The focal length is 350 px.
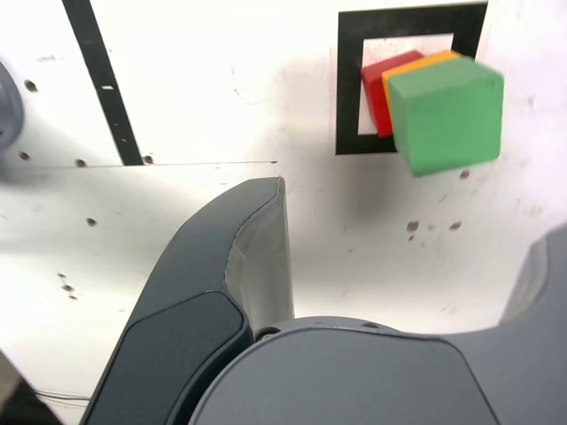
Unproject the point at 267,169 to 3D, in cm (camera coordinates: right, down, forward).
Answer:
(-1.2, -3.8, 30.3)

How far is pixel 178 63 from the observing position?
257mm

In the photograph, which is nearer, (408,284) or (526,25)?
(526,25)

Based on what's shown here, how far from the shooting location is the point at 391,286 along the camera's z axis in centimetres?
37.5

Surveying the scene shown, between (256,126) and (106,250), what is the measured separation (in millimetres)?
219

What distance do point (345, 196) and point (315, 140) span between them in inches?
2.40

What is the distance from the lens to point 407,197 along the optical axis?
0.312 metres

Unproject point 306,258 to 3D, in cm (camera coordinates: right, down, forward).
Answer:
(2.7, 4.8, 36.0)

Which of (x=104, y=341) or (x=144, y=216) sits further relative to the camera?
(x=104, y=341)

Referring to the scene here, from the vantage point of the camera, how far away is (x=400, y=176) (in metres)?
0.300

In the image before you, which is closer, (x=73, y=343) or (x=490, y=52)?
(x=490, y=52)

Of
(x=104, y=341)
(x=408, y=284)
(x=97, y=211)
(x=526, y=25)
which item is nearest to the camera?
(x=526, y=25)

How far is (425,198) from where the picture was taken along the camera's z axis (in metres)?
0.311

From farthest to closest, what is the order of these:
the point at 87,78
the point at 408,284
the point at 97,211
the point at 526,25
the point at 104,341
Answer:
the point at 104,341 > the point at 408,284 > the point at 97,211 > the point at 87,78 > the point at 526,25

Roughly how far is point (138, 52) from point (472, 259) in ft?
1.165

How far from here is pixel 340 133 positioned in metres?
0.281

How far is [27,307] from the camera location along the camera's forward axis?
1.428 ft

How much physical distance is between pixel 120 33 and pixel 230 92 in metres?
0.088

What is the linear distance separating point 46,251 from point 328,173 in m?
0.318

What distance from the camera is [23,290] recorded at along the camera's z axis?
0.418 metres

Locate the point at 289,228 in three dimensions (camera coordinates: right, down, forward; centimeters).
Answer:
(0.8, 1.6, 33.9)

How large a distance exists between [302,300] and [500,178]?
0.759 feet

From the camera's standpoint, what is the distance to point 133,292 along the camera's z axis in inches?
15.99
